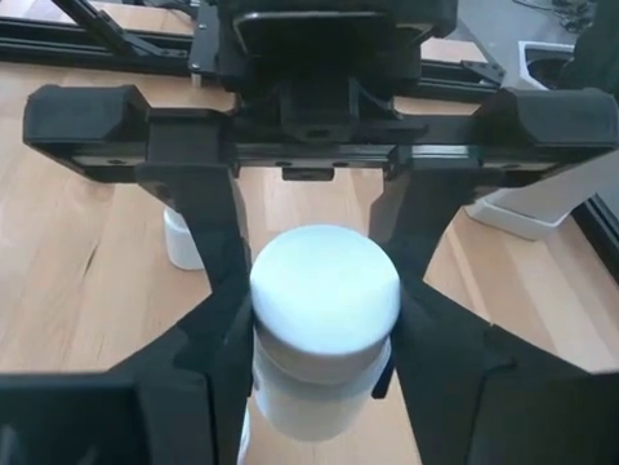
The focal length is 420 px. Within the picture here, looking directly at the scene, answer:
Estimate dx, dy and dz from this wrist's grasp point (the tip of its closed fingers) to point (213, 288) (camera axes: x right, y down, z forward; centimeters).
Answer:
(-3.4, 0.0, 2.9)

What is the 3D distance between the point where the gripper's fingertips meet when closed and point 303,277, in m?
0.010

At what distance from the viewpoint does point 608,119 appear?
0.130 meters

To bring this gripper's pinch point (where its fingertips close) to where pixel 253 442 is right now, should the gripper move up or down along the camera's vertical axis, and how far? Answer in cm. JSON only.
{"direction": "down", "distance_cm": 11.6}

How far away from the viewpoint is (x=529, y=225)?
1.402 ft

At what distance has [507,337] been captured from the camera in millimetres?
74

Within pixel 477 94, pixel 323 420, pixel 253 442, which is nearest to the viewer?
pixel 323 420

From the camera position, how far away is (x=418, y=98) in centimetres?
58.1

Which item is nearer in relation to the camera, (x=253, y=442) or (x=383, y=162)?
(x=383, y=162)

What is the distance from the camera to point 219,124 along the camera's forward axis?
5.04 inches

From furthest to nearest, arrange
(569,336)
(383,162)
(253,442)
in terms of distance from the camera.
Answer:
(569,336) → (253,442) → (383,162)

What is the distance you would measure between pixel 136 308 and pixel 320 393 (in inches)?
9.50

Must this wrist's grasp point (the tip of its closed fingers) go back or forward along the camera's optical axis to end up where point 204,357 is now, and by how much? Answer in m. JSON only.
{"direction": "back", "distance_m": 0.045}

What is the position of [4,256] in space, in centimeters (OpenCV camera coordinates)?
(-24.2, 1.9, 31.2)

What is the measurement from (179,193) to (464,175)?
8.8cm

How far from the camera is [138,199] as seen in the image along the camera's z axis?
375 mm

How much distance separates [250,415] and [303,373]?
19.9 centimetres

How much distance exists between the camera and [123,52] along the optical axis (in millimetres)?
487

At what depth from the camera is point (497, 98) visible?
13.7cm

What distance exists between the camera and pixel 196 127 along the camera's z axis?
0.417 feet

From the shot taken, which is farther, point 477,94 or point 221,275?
point 477,94

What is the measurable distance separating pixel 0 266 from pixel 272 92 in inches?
11.70

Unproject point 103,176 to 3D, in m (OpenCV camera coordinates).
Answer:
(-0.079, -0.022, 0.155)

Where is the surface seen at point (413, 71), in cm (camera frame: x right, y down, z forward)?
(3.0, -4.7, 12.6)

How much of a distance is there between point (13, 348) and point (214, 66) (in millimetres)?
371

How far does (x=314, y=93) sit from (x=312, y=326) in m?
0.069

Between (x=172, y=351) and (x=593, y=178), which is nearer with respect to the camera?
(x=172, y=351)
